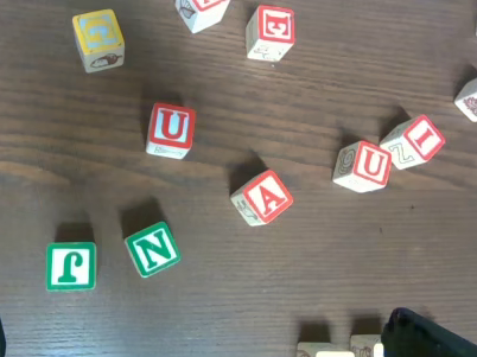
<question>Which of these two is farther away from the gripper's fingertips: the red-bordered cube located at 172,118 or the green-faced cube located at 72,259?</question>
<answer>The red-bordered cube</answer>
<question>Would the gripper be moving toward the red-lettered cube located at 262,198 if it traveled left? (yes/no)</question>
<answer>No</answer>
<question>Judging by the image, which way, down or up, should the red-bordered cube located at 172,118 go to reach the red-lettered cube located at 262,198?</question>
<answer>Down</answer>
